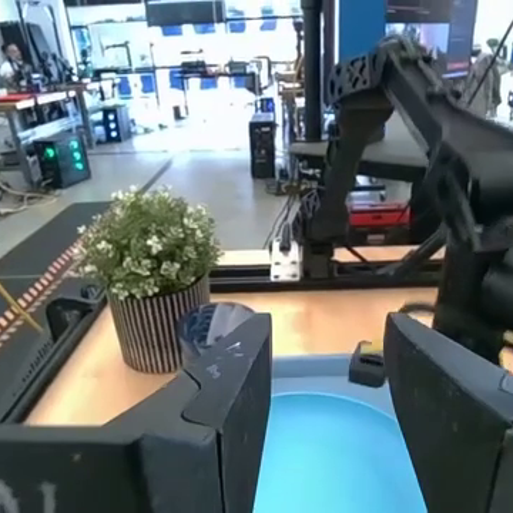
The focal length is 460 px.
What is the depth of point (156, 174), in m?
4.487
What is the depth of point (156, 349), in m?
0.578
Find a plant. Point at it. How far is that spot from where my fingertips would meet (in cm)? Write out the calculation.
Where the fingertips would meet: pixel (327, 341), depth ≈ 11.0 cm
Plant: pixel (146, 251), depth ≈ 53.3 cm
Forward = object depth − fingertip depth = 53.3 − 11.0 = 42.3 cm
Right of the fingertips ≈ -17.0 cm
Down from the fingertips ≈ -3.0 cm
Straight-line distance = √(forward² + right² + down²) = √(42.3² + (-17.0)² + (-3.0)²) = 45.7 cm
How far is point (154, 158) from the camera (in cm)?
501.3
